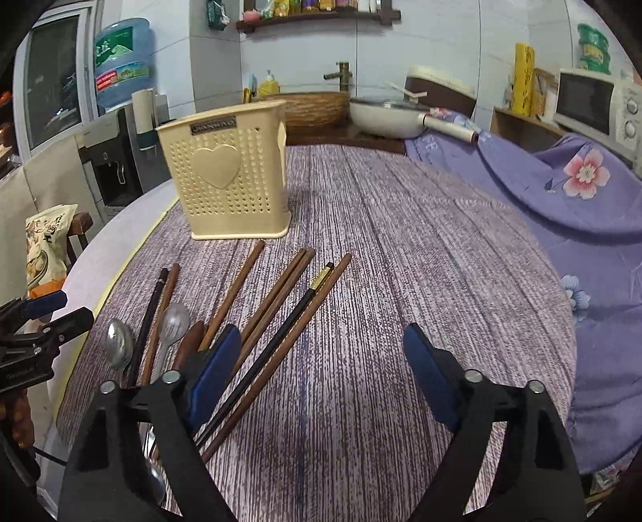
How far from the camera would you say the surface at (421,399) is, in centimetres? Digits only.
14
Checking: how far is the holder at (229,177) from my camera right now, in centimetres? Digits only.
24
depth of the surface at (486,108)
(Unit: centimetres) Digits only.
83
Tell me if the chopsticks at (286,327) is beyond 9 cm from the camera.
Yep
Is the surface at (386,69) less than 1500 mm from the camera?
Yep
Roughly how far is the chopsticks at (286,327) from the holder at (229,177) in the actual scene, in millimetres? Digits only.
165
